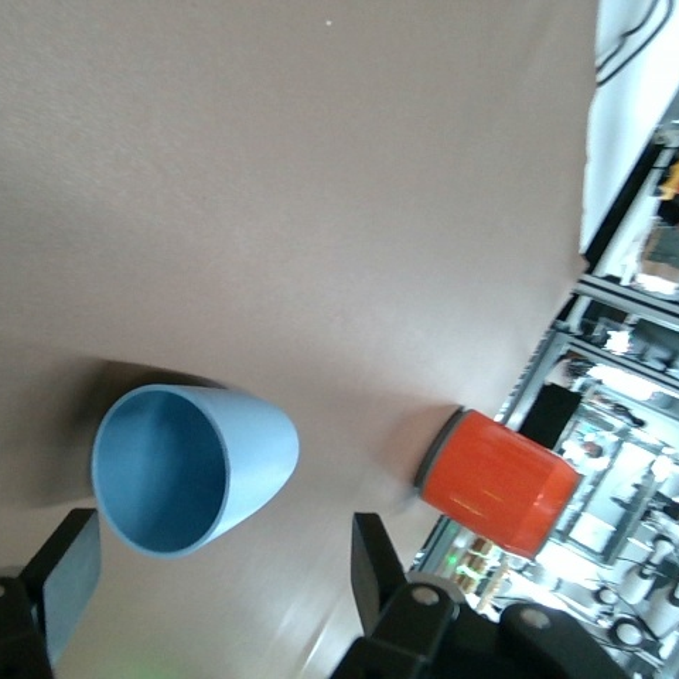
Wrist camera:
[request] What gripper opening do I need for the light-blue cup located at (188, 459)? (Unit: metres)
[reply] 0.072 metres, roughly.
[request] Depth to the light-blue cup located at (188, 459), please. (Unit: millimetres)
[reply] The light-blue cup located at (188, 459) sits about 297 millimetres away.
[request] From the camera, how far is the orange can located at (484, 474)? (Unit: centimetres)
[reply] Estimated at 85.3 centimetres.
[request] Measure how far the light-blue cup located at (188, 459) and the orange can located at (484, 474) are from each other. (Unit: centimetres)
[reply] That's roughly 69.3 centimetres.
